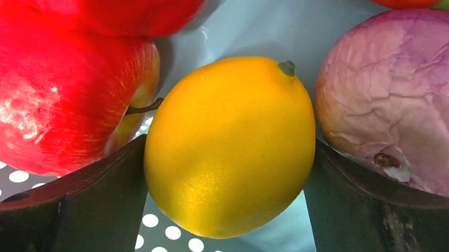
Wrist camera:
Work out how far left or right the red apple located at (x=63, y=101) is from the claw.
Approximately 5.3 cm left.
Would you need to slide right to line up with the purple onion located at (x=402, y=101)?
Yes
